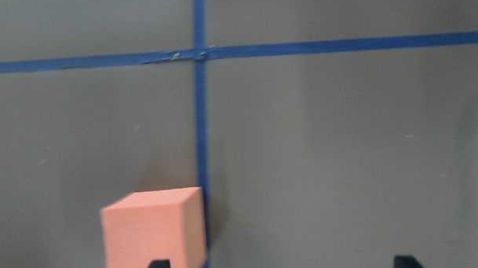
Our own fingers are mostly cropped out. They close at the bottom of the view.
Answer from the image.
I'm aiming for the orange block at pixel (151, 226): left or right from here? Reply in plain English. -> With respect to the fingers, the orange block at pixel (151, 226) is located on the left.
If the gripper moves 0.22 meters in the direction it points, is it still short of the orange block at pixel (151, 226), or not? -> No.
